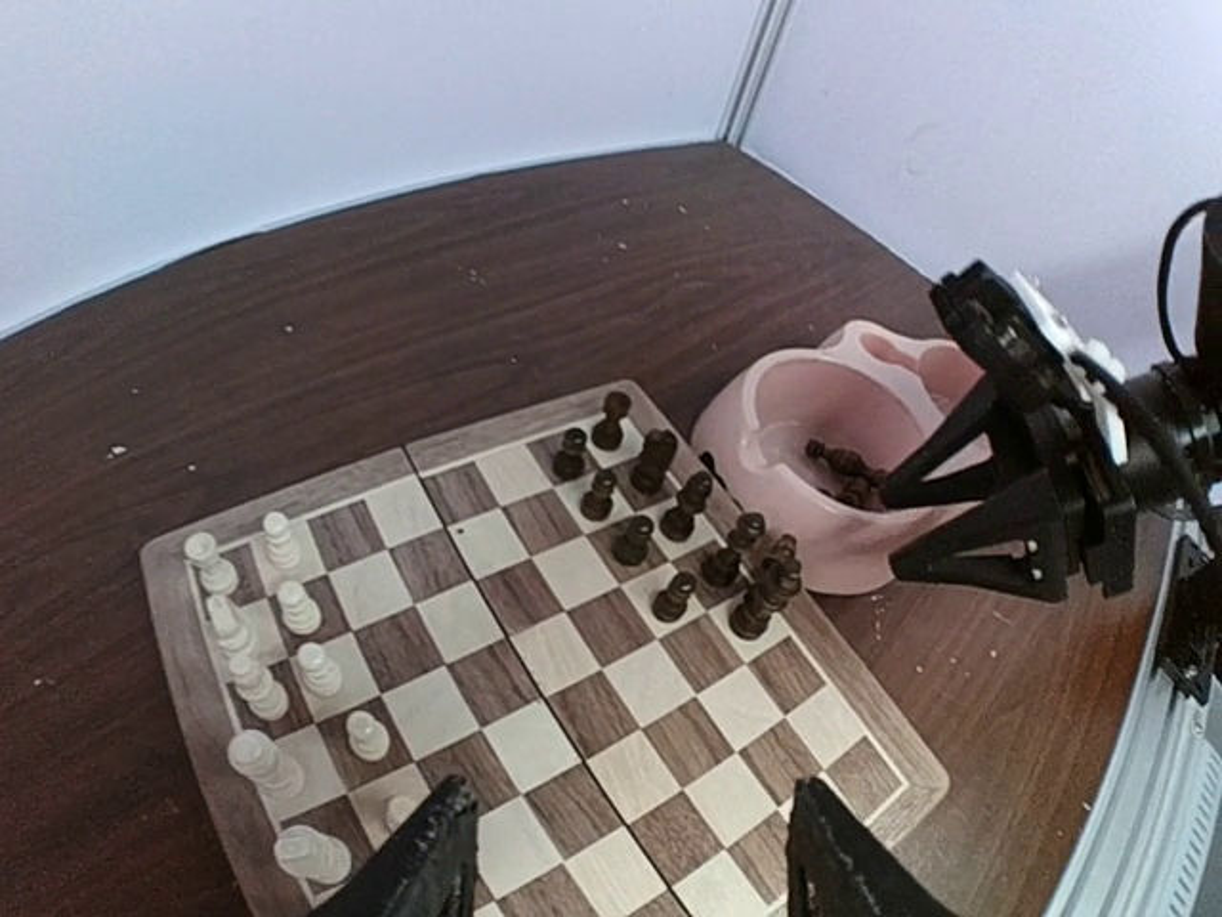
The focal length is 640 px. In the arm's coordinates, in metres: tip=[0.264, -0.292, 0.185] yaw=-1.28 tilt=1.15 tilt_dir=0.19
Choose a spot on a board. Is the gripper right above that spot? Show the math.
Board: at (631, 746)
Where the gripper would land: (542, 880)
Gap right in the image ~ 0.033 m
Gap up in the image ~ 0.057 m
Image right, in the arm's axes = (cos(yaw), sin(yaw)) = (cos(-1.28), sin(-1.28)) = (0.287, -0.958)
Image up, in the arm's axes = (-sin(yaw), cos(yaw)) = (0.958, 0.287)
Move = gap right * image right + gap up * image up = 0.033 * (0.287, -0.958) + 0.057 * (0.958, 0.287) = (0.064, -0.015) m
Target = tip + move = (0.264, -0.292) + (0.064, -0.015) = (0.328, -0.307) m
Distance to move = sqrt(0.064**2 + (-0.015)**2) = 0.066 m
Lined up (within 0.02 m)? 0.066 >= 0.02, so no
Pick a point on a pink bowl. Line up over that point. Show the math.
Pink bowl: at (875, 390)
Where the gripper would land: (542, 880)
Gap right in the image ~ 0.191 m
Gap up in the image ~ 0.285 m
Image right, in the arm's axes = (cos(yaw), sin(yaw)) = (cos(-1.28), sin(-1.28)) = (0.287, -0.958)
Image up, in the arm's axes = (-sin(yaw), cos(yaw)) = (0.958, 0.287)
Move = gap right * image right + gap up * image up = 0.191 * (0.287, -0.958) + 0.285 * (0.958, 0.287) = (0.328, -0.101) m
Target = tip + move = (0.264, -0.292) + (0.328, -0.101) = (0.592, -0.393) m
Distance to move = sqrt(0.328**2 + (-0.101)**2) = 0.343 m
Lined up to begin with (within 0.02 m)? 0.343 >= 0.02, so no
